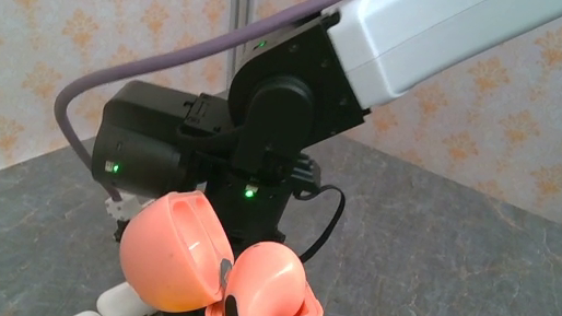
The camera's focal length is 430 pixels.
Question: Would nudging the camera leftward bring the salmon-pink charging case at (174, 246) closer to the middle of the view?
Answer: yes

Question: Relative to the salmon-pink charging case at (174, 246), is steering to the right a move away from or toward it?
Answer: away from

